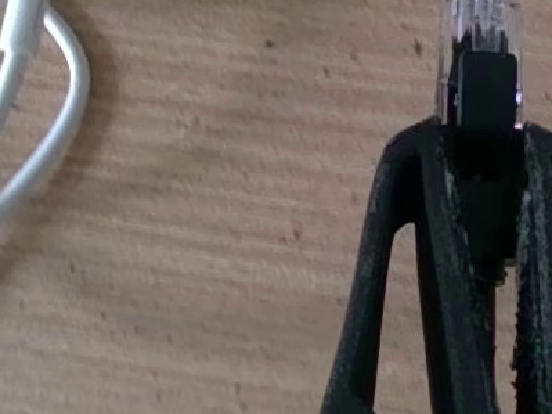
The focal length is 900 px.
Comparing the spot at (65, 261) with the spot at (545, 359), the object at greater depth is the spot at (65, 261).
Between the spot at (313, 157) and the spot at (489, 198), the nearer to the camera turns out to be the spot at (489, 198).
In the real scene, the spot at (65, 261) and the spot at (313, 157) are separated by 4.5 centimeters, point to point.
The straight-line distance between the spot at (195, 171) and the spot at (112, 150) is 1.5 centimeters.
